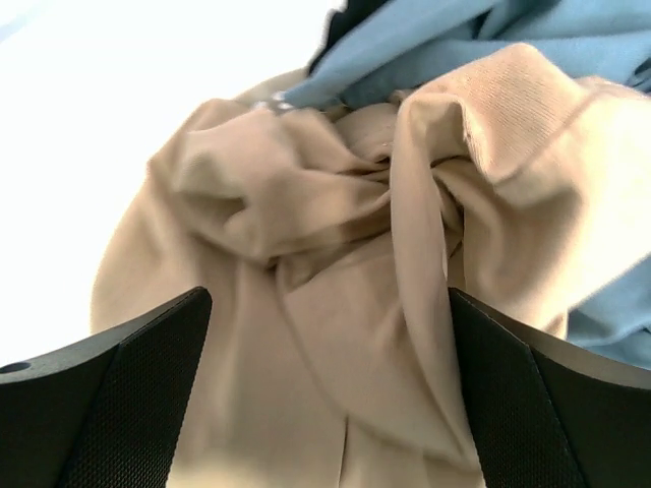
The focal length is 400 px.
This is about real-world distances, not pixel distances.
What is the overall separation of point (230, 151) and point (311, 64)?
0.205ft

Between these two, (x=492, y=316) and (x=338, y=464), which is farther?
(x=338, y=464)

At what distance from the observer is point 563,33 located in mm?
138

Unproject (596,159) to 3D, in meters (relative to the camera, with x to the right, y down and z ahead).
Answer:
(0.068, -0.022, 0.100)

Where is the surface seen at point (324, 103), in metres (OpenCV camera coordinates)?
(-0.002, -0.062, 0.171)

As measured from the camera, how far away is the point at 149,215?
0.174 metres

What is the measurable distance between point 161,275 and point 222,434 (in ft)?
0.230

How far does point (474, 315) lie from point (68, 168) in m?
0.301

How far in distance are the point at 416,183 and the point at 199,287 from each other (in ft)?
0.287

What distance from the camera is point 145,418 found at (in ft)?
0.330

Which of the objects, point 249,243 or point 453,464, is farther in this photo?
point 249,243

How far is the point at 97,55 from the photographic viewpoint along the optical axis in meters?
0.285

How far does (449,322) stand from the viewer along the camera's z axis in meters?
0.125

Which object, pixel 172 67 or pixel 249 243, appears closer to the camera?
pixel 249 243

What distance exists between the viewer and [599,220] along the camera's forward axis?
0.345ft

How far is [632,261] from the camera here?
122 mm

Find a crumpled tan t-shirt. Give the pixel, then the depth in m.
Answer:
(306, 255), 0.170 m

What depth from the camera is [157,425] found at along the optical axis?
107mm
